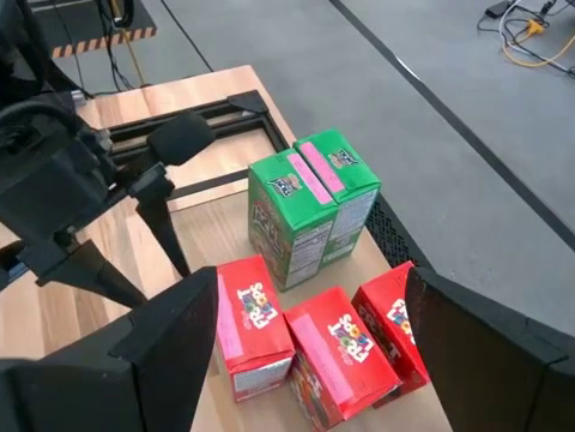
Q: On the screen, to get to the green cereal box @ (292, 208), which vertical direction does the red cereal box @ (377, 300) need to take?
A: up
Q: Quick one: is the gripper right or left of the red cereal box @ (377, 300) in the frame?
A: left
